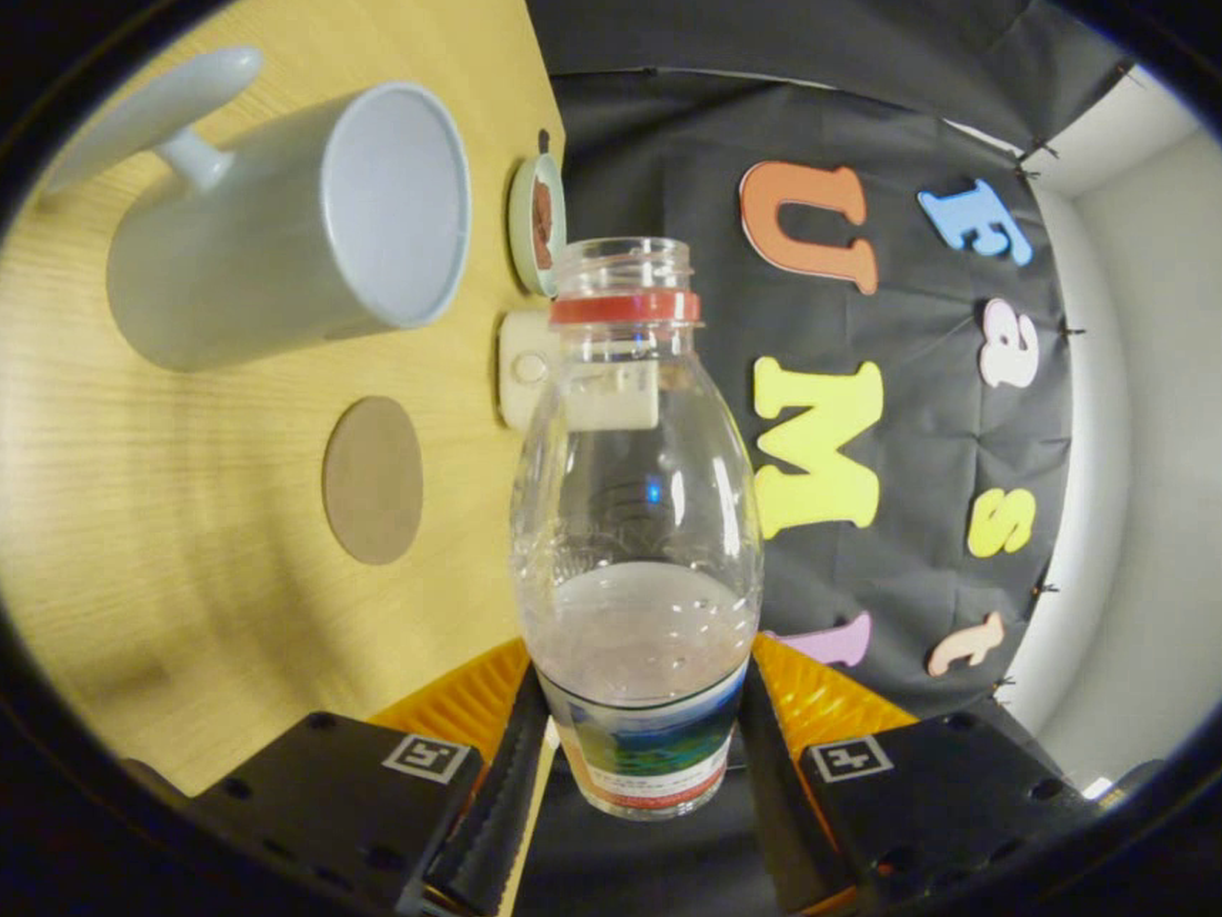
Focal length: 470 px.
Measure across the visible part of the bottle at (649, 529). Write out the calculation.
Real size: about 5.4 cm
Edges: (513, 534), (759, 525)
Apparent size = sqrt((759 - 513)^2 + (534 - 525)^2) = 246 px
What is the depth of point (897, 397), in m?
0.830
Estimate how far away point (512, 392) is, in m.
0.431
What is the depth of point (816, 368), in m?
0.794
